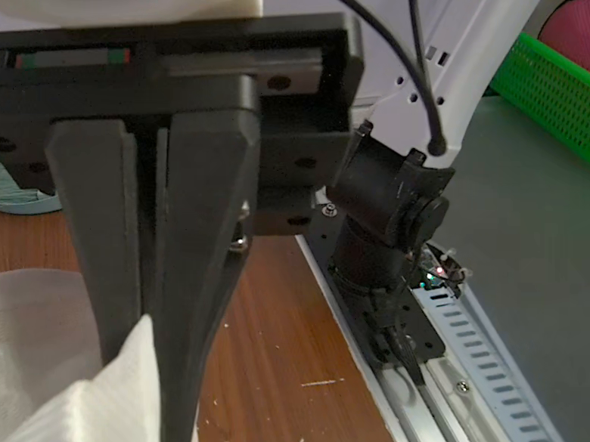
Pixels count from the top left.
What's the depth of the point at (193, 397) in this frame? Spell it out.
One hundred twelve millimetres

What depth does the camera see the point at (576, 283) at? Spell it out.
Five hundred ninety-two millimetres

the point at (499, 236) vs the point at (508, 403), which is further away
The point at (499, 236)

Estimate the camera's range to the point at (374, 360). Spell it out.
Four hundred seventy-three millimetres

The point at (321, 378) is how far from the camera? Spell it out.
Four hundred forty-nine millimetres

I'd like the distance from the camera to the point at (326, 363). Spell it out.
Four hundred sixty-two millimetres

